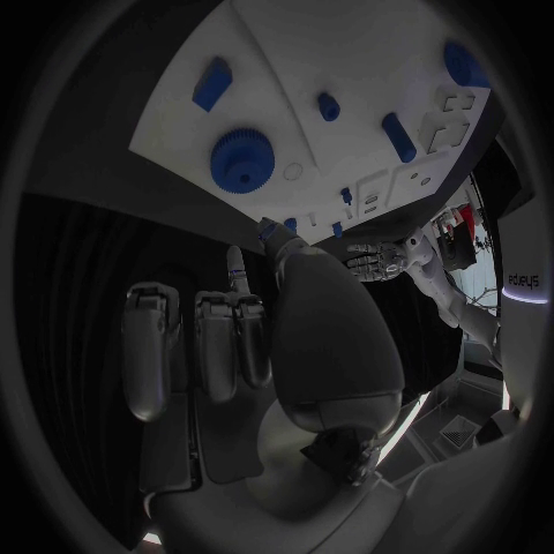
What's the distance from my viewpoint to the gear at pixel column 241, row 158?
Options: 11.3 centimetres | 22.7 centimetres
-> 11.3 centimetres
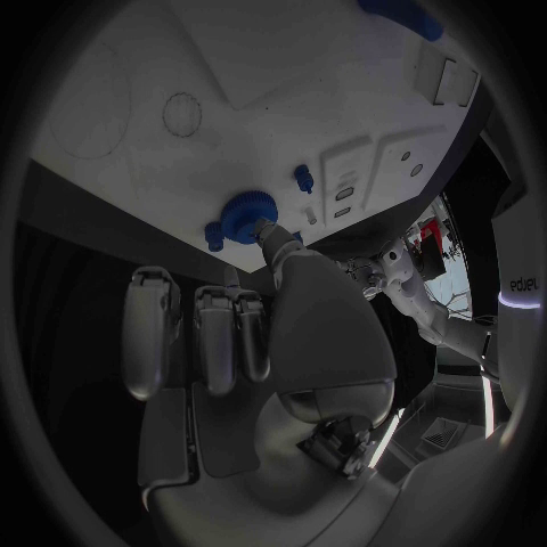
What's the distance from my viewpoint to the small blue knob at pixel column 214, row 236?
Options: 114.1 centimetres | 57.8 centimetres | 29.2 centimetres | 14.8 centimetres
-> 14.8 centimetres
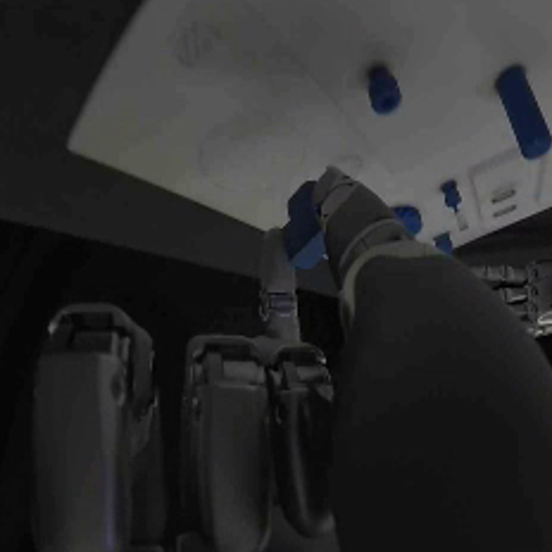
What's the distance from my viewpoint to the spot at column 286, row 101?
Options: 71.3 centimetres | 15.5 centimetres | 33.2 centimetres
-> 15.5 centimetres
